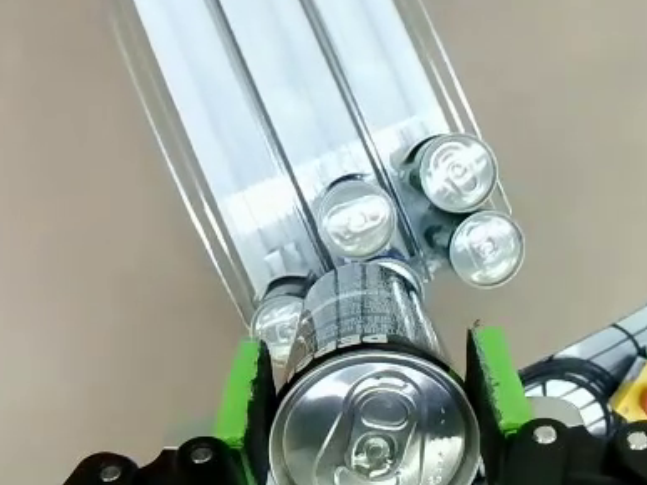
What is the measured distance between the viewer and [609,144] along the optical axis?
520mm

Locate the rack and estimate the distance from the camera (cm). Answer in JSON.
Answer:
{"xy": [291, 14], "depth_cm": 50.3}

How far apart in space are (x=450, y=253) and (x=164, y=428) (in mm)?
342

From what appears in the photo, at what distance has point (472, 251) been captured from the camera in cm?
39.0

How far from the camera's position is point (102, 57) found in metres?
0.513

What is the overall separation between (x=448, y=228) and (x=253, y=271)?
0.646ft

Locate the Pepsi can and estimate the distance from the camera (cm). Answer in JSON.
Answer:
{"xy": [371, 422], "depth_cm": 12.9}

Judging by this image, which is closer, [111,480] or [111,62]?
[111,480]

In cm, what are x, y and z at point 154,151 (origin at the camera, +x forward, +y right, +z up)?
(52.5, -15.1, 8.0)

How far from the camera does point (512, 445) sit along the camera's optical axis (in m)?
0.103

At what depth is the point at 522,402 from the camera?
116 mm

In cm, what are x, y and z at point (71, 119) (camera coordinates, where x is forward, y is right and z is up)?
(52.1, -23.4, 11.1)

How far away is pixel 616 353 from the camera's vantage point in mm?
700

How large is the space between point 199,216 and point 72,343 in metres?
0.183

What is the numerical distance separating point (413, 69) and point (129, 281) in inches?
12.62

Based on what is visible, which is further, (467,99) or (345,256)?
(467,99)

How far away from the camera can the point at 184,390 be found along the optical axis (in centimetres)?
55.7

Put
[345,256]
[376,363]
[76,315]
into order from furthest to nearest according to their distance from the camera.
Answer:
1. [76,315]
2. [345,256]
3. [376,363]

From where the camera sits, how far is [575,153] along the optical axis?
20.54 inches
